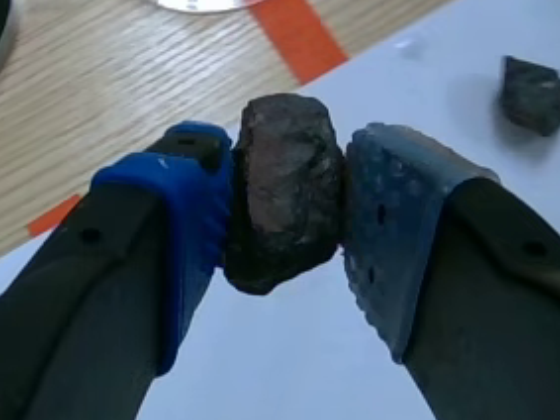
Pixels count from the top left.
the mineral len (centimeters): 3
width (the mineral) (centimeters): 2
